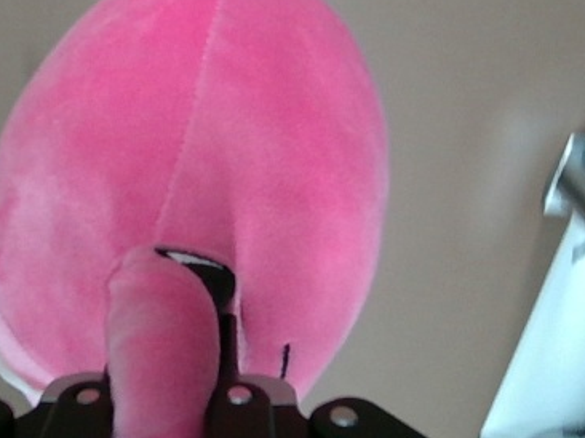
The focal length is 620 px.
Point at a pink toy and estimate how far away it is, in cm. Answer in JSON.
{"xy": [203, 117], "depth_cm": 18.4}
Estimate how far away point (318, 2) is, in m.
0.218
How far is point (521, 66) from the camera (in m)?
0.545
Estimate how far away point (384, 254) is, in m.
0.646
